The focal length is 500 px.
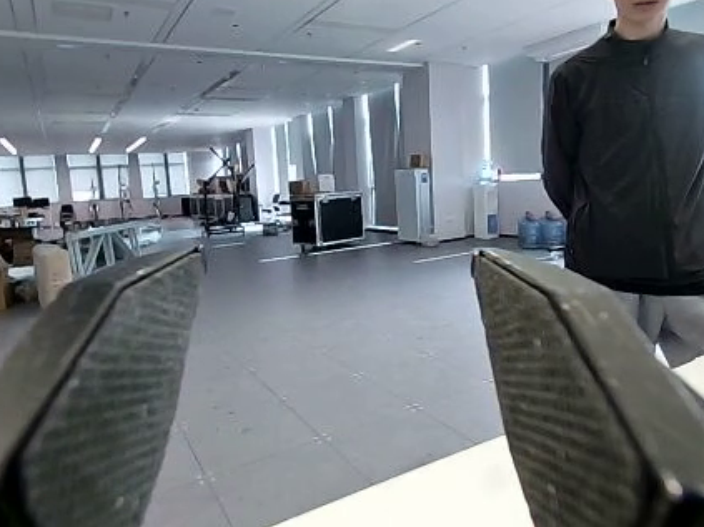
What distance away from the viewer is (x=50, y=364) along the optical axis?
6.0cm

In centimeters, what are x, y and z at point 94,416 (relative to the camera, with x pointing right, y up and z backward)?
(-3.2, -1.9, -6.4)

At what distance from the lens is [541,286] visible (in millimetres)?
74

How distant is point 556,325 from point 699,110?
135.2cm

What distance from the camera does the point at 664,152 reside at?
1.146 m

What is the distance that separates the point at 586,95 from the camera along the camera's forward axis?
3.918ft

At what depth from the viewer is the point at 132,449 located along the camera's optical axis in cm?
7.4

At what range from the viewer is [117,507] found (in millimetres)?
70

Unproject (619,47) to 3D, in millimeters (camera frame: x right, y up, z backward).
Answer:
(626, 506, -1159)

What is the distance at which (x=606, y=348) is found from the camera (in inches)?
2.46

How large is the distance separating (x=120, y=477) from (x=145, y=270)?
2.9cm

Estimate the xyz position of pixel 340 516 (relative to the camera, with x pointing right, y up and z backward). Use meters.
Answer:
(-0.012, -0.264, -0.542)

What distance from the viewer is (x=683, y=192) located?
3.807 feet

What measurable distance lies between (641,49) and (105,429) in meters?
1.377

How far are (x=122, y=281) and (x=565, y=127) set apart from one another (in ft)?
4.382

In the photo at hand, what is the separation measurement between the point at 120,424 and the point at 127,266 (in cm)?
2.4

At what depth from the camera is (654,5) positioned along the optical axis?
3.603 feet
